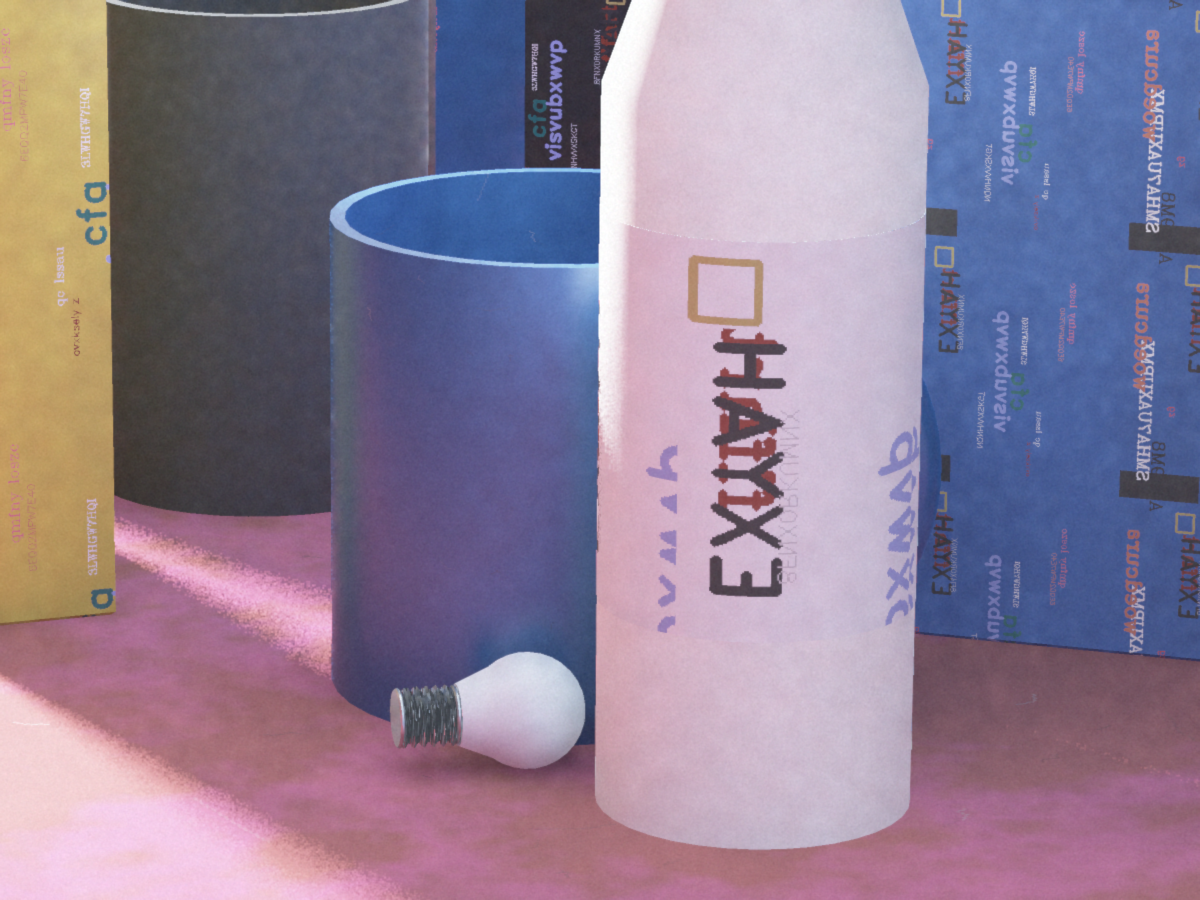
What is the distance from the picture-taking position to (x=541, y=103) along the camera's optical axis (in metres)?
1.276

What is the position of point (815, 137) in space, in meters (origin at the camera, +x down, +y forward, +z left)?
(-0.056, 0.912, -0.038)

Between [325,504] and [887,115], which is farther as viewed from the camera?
[325,504]

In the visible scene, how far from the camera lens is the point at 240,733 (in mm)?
1009

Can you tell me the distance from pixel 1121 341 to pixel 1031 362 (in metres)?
0.020

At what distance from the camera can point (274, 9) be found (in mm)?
1205

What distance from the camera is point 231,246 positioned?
3.749 feet

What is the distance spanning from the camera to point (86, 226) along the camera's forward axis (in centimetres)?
106.1

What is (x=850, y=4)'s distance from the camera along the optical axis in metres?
0.916

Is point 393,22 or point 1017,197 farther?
point 393,22

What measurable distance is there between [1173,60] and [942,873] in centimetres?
19.0

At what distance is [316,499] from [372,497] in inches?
6.05

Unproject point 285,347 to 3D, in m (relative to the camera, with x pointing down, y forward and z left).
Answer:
(-0.023, 1.150, 0.071)

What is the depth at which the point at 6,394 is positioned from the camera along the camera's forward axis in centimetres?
106.3

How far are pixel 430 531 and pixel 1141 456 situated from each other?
6.08 inches

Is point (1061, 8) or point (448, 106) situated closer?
point (1061, 8)

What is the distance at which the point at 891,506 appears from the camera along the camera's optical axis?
37.06 inches
